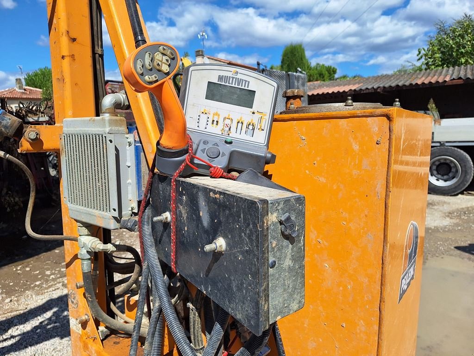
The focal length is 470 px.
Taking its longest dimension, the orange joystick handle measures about 18.1 cm.
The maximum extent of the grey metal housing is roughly 22.0 cm.
